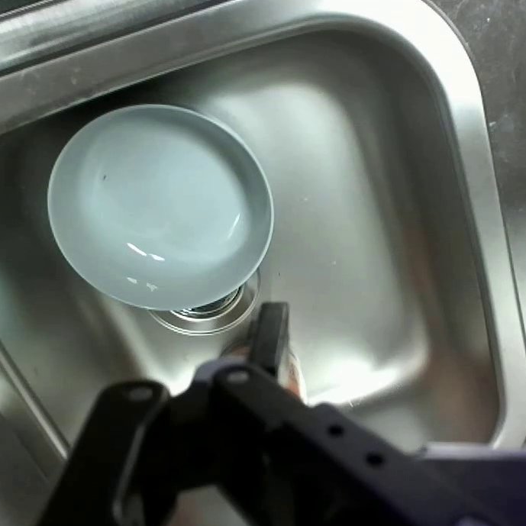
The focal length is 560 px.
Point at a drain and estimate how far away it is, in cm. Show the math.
Location: (234, 312)
Edges: (168, 328), (256, 295)
Apparent size = √((256 - 168)² + (328 - 295)²) = 94 px
Real size ≈ 9.6 cm
Depth = focal length × real size / apparent size = 560 × 9.6 / 94 = 57.2 cm
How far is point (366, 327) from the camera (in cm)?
60.0
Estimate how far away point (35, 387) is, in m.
0.402
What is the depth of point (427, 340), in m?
0.608
